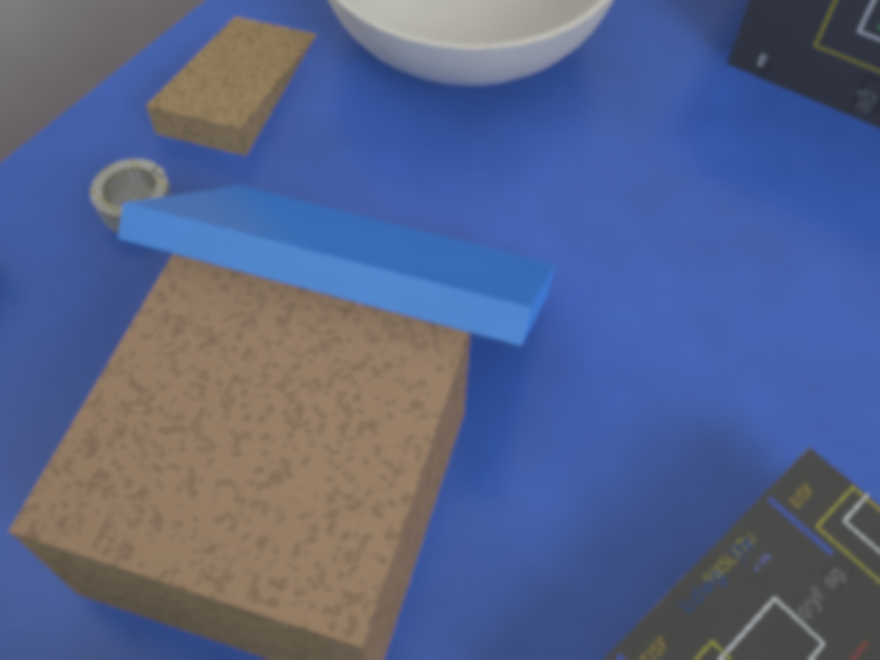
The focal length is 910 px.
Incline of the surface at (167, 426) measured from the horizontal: 0°
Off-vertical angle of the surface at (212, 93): 79°
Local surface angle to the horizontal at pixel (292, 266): 46°
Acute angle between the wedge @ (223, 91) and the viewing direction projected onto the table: 16°
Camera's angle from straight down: 32°
